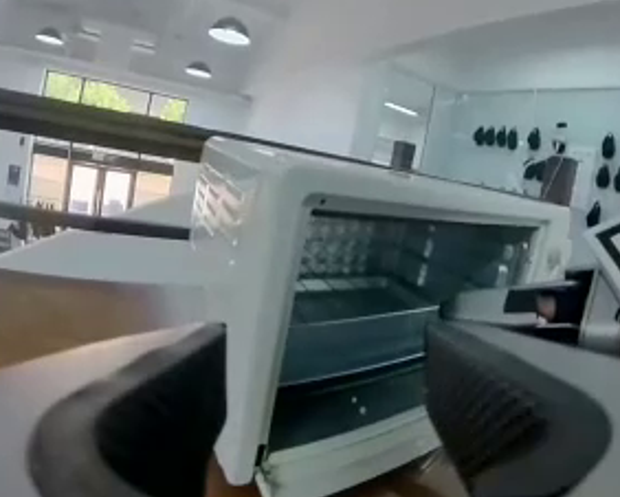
Q: Depth-wise, which is further back, the oven @ column 344, row 289 or pixel column 234, row 212?
A: the oven @ column 344, row 289
Q: farther from camera: pixel column 374, row 304 or pixel column 469, row 34?
A: pixel column 469, row 34
Q: Would you say pixel column 550, row 23 is behind pixel column 469, row 75, depth-wise, from the camera's view? (yes/no)
A: no
Q: Answer this for the image: pixel column 324, row 133 closer to the camera than pixel column 291, row 473? (yes/no)
A: no
